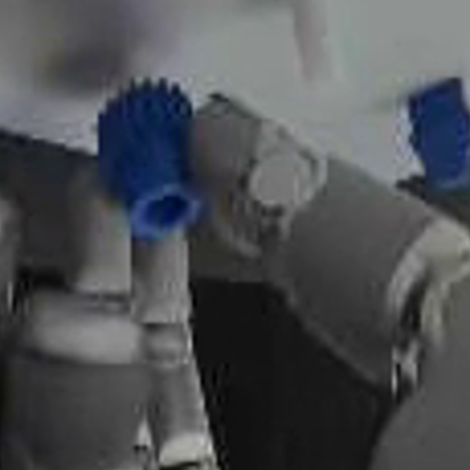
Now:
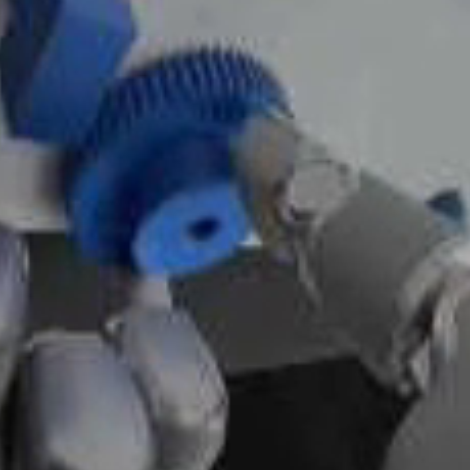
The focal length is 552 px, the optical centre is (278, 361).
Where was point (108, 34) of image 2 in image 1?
moved
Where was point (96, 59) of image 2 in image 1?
moved
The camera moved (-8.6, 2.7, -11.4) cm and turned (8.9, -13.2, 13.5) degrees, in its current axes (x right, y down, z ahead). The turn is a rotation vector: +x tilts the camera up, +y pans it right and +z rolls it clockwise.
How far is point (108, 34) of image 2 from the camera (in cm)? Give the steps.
Match in image 1: it moved, so can't triangulate
Depth by eye ≈ 6.9 cm
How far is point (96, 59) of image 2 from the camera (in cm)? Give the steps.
Match in image 1: it moved, so can't triangulate
Depth by eye ≈ 7.1 cm
